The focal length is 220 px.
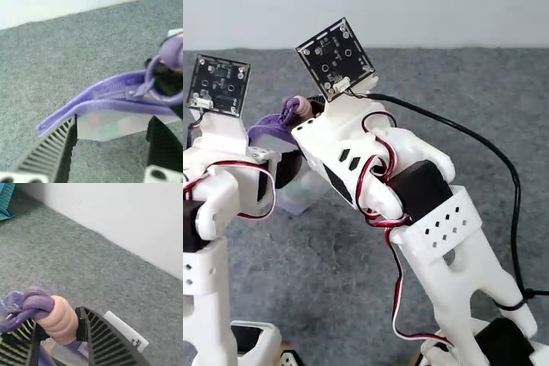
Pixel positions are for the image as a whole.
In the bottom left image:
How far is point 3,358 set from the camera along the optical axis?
8.7 cm

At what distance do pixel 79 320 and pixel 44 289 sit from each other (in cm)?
31.5

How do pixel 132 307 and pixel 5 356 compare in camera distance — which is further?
pixel 132 307

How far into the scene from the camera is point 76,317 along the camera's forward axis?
0.376ft

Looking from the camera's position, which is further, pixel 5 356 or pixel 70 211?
pixel 70 211

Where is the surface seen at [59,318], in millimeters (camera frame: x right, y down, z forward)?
(-15, 21, 105)

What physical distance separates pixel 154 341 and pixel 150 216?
22.6 centimetres

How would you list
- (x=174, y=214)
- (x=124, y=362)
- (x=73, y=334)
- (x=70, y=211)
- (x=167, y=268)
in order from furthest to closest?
(x=70, y=211), (x=167, y=268), (x=174, y=214), (x=73, y=334), (x=124, y=362)

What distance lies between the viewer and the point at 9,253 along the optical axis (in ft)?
1.53

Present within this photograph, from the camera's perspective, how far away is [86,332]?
110 mm

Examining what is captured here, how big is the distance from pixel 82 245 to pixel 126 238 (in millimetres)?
97

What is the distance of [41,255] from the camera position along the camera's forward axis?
47.2 centimetres

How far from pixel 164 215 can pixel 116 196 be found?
0.10 meters

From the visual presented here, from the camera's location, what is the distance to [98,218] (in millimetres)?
510

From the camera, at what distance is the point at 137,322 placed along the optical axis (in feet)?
1.30

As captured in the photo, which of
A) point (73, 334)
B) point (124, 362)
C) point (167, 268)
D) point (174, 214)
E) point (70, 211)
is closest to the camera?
point (124, 362)

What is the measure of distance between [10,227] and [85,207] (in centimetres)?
18.1

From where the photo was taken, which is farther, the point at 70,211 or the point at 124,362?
the point at 70,211

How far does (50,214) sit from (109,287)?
0.26 m

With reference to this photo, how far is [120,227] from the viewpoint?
48.8 cm

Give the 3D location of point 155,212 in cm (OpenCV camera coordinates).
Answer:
(11.8, -11.4, 42.2)

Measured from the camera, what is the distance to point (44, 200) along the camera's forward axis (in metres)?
0.58

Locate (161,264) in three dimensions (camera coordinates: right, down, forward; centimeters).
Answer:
(14.5, -2.1, 47.9)
